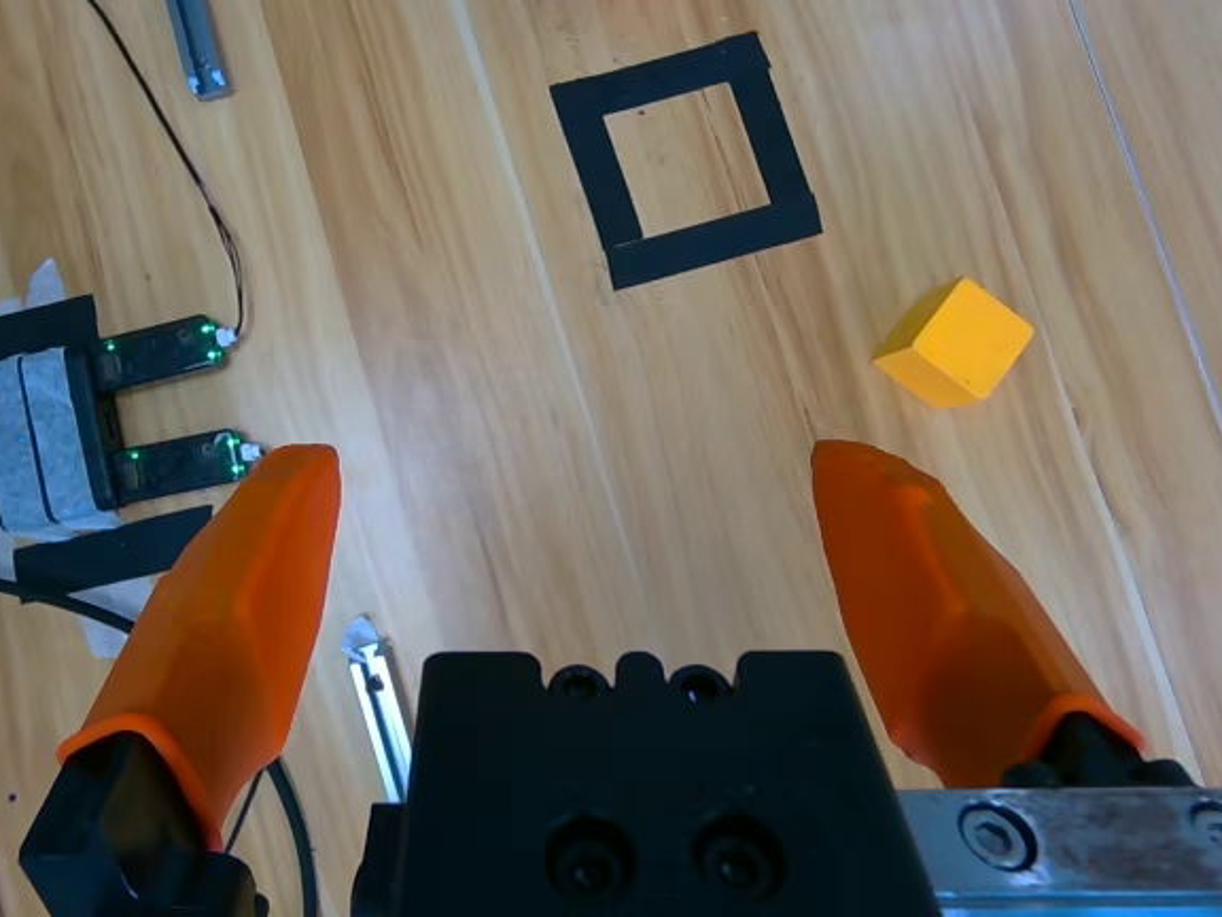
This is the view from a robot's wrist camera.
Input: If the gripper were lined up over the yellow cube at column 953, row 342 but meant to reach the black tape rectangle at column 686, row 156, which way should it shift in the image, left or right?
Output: Left.
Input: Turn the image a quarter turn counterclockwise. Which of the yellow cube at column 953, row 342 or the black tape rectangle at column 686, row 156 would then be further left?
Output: The black tape rectangle.
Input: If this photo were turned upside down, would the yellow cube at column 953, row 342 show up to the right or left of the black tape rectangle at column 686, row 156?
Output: Left.
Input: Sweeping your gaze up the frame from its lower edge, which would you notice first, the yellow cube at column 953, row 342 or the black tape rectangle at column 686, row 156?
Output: The yellow cube.
